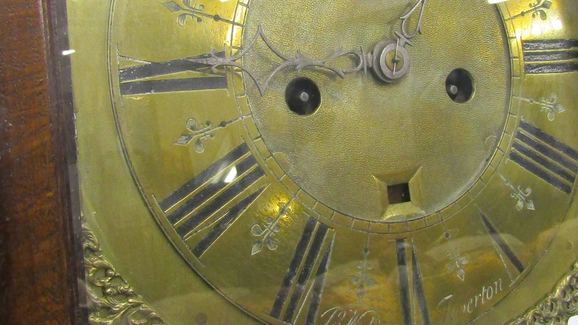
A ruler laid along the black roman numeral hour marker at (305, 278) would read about 2.0 inches.
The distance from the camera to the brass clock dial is 20.7 inches.
